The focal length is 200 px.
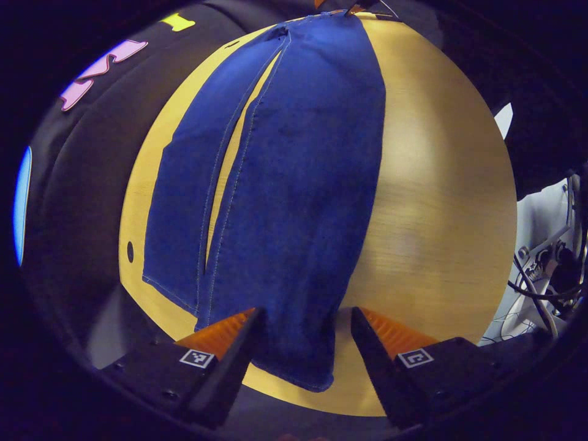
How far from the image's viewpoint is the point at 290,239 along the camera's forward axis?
0.176 meters

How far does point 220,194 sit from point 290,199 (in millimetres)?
98

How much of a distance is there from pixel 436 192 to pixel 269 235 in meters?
0.158

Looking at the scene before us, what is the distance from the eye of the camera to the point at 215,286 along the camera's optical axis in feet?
0.671

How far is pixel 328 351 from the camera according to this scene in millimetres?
147

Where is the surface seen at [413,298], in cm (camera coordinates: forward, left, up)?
(12.9, -9.9, -7.4)

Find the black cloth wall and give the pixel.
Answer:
[93, 159]

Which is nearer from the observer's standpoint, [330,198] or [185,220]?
[330,198]

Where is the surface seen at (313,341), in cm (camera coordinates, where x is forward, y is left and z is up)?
(15.3, -1.6, -13.0)

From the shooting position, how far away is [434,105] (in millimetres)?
134

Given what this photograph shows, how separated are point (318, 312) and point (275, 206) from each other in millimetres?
120

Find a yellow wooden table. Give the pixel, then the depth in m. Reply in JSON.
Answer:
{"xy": [442, 202], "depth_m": 0.129}

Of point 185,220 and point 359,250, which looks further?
point 185,220

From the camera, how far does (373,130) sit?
15.9 cm

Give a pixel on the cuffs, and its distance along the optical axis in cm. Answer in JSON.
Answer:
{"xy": [295, 361], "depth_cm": 15.1}

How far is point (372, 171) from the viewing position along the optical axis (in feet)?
0.512

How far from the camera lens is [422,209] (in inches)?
5.37

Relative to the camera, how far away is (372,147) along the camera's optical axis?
15.7 centimetres

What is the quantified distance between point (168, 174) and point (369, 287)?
0.350 metres

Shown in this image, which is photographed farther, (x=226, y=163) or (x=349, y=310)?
(x=226, y=163)
